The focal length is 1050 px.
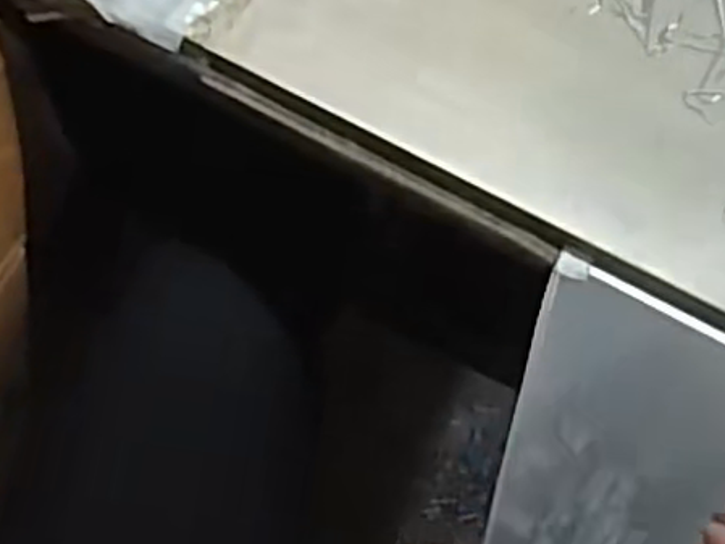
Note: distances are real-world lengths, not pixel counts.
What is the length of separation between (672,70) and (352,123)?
0.456 ft

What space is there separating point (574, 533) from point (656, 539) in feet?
0.110

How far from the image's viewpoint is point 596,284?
418 mm

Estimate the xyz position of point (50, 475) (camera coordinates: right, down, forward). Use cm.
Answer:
(-14.9, 9.6, 52.3)

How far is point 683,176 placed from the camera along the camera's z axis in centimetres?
42.2

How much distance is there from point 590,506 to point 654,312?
0.292ft

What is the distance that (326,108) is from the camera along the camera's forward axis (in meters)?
0.435

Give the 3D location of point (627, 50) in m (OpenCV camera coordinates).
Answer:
(0.115, -0.096, 0.443)

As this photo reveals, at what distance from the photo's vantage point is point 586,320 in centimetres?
42.3

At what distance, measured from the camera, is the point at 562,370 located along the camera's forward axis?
1.418ft

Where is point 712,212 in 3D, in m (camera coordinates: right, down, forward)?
(0.141, -0.024, 0.416)

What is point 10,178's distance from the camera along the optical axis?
55.7 cm

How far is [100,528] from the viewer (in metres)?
0.520

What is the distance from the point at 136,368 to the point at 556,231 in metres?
0.224

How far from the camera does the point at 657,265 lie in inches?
16.15

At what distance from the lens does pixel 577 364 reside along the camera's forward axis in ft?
1.412
